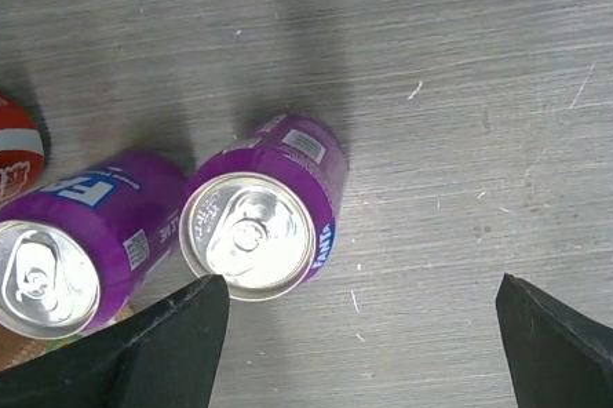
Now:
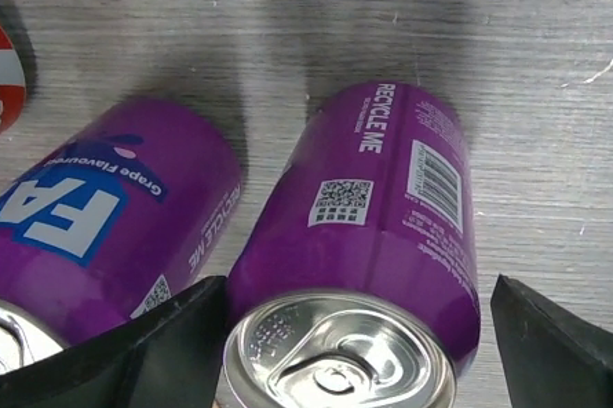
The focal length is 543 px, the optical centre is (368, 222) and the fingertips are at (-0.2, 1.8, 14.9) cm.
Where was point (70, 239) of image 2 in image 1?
[85, 197]
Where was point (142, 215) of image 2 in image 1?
[128, 196]
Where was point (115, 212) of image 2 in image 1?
[111, 191]
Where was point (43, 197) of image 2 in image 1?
[66, 183]
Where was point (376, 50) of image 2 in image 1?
[275, 98]
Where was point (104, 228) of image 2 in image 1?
[105, 196]
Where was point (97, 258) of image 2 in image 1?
[102, 209]
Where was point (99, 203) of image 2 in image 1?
[101, 186]
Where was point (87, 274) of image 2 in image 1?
[97, 215]
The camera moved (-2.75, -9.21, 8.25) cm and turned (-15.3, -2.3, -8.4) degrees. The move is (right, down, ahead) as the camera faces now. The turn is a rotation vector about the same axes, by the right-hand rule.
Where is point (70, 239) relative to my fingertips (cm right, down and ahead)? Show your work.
Match in image 1: (85, 197)
Lens distortion: small
Without the rotation = (85, 197) rotated by (15.3, 2.3, 8.4) degrees = (114, 6)
Parallax in y = 6 - 239 = -233 px
Pixels from centre = 6 - 222 = -216 px
Depth = (focal length * move down - pixels from centre * move ahead) / parallax = (543 * (-9.21) - (-216) * 8.25) / (-233) = (-5001.03 - (-1782)) / (-233) = -3219.03 / (-233) = 13.8 cm
Right of the camera = (x - centre x) * depth / focal length = (70 - 368) * 13.8 / 543 = -7.6 cm
Down from the camera = (y - centre y) * depth / focal length = (239 - 222) * 13.8 / 543 = 0.4 cm
From the fingertips = (right, down, depth) - fingertips = (-7.6, 0.4, 13.8) - (-0.2, 1.8, 14.9) = (-7.4, -1.4, -1.1) cm
Would the fingertips close on that exact spot? no
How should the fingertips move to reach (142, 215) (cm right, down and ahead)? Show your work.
Match in image 1: (128, 196)
Lens distortion: small
Without the rotation = (128, 196) rotated by (15.3, 2.3, 8.4) degrees = (158, 12)
Parallax in y = 12 - 215 = -203 px
Pixels from centre = 12 - 222 = -210 px
Depth = (focal length * move down - pixels from centre * move ahead) / parallax = (543 * (-9.21) - (-210) * 8.25) / (-203) = (-5001.03 - (-1732.5)) / (-203) = -3268.53 / (-203) = 16.1 cm
Right of the camera = (x - centre x) * depth / focal length = (142 - 368) * 16.1 / 543 = -6.7 cm
Down from the camera = (y - centre y) * depth / focal length = (215 - 222) * 16.1 / 543 = -0.2 cm
From the fingertips = (right, down, depth) - fingertips = (-6.7, -0.2, 16.1) - (-0.2, 1.8, 14.9) = (-6.5, -2.0, 1.2) cm
Would the fingertips close on that exact spot? no
